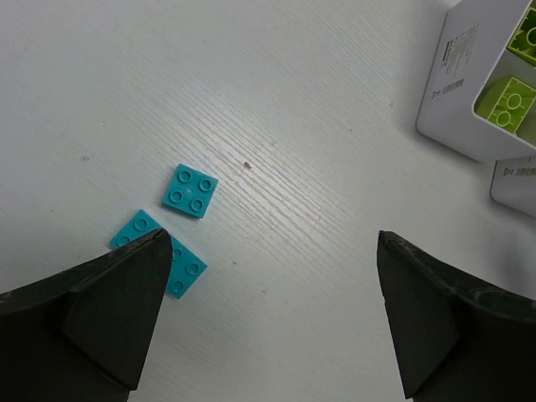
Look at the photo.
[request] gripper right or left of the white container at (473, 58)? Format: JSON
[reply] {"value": "left"}
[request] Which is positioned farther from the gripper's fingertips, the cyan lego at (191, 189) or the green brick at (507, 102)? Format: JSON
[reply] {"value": "green brick"}
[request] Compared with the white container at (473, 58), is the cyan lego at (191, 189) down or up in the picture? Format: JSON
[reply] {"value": "down"}
